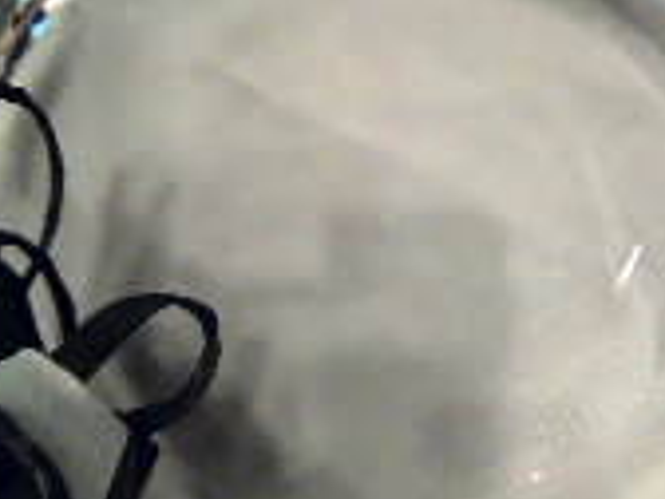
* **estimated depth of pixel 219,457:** 7.8 centimetres
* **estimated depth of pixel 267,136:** 10.1 centimetres
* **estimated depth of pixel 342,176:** 9.2 centimetres
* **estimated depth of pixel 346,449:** 7.2 centimetres
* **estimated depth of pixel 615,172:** 7.0 centimetres
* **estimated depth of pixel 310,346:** 8.2 centimetres
